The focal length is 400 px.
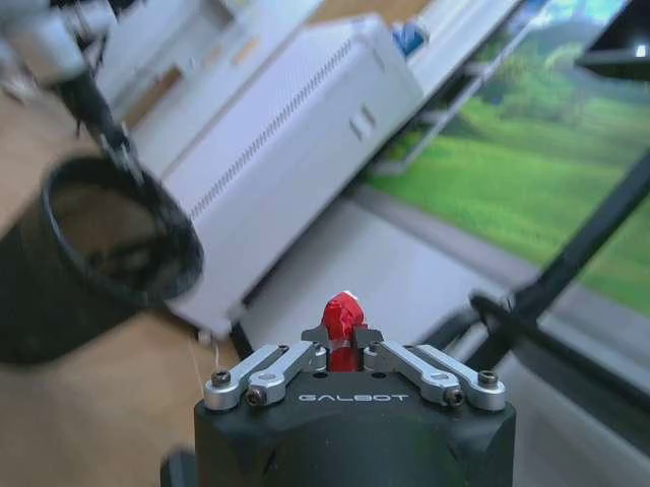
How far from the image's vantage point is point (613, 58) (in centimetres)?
79.5

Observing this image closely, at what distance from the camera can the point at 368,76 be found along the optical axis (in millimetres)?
1143

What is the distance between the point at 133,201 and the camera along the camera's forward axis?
2.010 ft

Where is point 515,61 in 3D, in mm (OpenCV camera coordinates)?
(696, -657, 1397)

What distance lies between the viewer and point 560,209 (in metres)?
0.95

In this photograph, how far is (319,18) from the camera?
1.58 m

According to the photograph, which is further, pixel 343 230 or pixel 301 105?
pixel 343 230

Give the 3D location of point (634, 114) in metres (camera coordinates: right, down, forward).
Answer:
(0.780, -0.328, 0.975)

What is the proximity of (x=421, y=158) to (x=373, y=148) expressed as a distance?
25.1 centimetres

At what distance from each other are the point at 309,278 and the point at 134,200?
0.87 metres

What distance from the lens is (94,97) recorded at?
518 millimetres

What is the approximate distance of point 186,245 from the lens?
62.4cm

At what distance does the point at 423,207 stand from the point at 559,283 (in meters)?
0.58

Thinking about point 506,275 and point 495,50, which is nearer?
point 506,275

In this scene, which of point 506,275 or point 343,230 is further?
point 343,230

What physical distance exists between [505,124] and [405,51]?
38.7 cm

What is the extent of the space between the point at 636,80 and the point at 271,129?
2.740ft

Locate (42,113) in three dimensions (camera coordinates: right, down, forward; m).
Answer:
(-1.549, -0.746, 2.206)

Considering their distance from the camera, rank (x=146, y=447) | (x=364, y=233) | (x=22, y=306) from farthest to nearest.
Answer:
(x=364, y=233) → (x=146, y=447) → (x=22, y=306)

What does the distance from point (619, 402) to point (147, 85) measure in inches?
131.05

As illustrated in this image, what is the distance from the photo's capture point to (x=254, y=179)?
3.657 ft

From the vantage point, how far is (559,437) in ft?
2.29

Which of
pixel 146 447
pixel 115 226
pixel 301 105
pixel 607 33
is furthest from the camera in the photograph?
pixel 301 105
